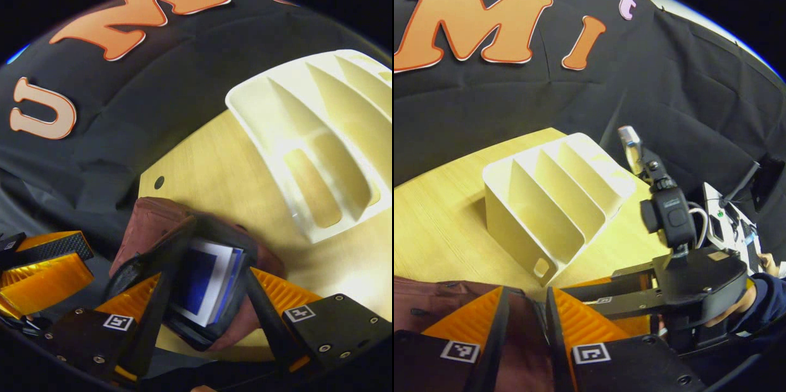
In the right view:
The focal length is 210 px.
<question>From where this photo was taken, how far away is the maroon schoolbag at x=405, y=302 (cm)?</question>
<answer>18.9cm.</answer>
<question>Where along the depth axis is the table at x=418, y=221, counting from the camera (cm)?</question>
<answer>36.4cm.</answer>
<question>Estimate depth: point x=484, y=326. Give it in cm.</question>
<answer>7.2cm.</answer>
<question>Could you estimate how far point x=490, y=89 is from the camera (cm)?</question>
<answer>41.7cm.</answer>
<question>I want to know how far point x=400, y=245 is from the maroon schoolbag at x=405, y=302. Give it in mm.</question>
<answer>188mm.</answer>
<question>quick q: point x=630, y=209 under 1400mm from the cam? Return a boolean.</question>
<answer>True</answer>
